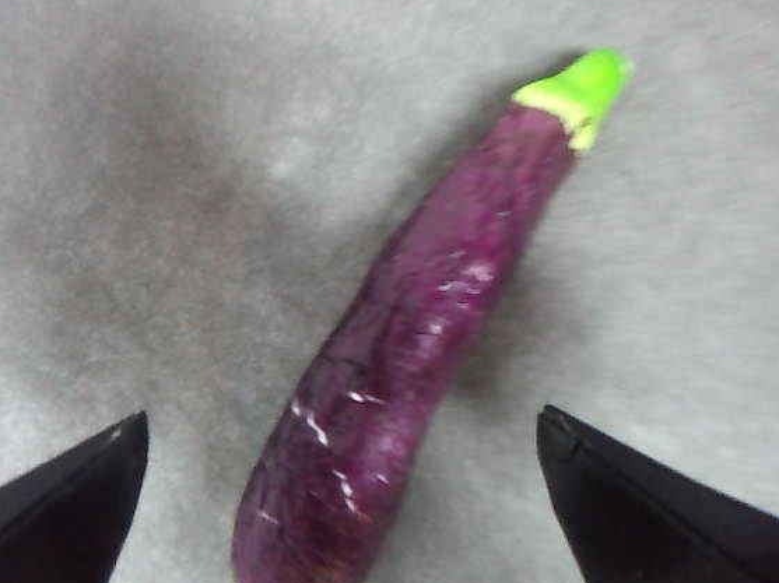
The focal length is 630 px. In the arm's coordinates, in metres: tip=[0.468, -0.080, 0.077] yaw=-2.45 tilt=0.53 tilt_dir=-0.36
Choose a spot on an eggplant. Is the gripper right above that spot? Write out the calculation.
Eggplant: pixel (413, 348)
Spot straight below the gripper: (376, 418)
Gap right in the image ≈ 0.009 m
Gap up in the image ≈ 0.017 m
Image right, in the arm's axes = (cos(yaw), sin(yaw)) = (cos(-2.45), sin(-2.45)) = (-0.770, -0.638)
Image up, in the arm's axes = (-sin(yaw), cos(yaw)) = (0.638, -0.770)
Move = gap right · image right + gap up · image up = 0.009 · (-0.770, -0.638) + 0.017 · (0.638, -0.770) = (0.004, -0.019) m
New position = tip + move = (0.468, -0.080) + (0.004, -0.019) = (0.472, -0.099) m
Distance to move = √(0.004² + (-0.019)²) = 0.019 m
Lined up (within 0.02 m)? 0.019 < 0.02, so yes
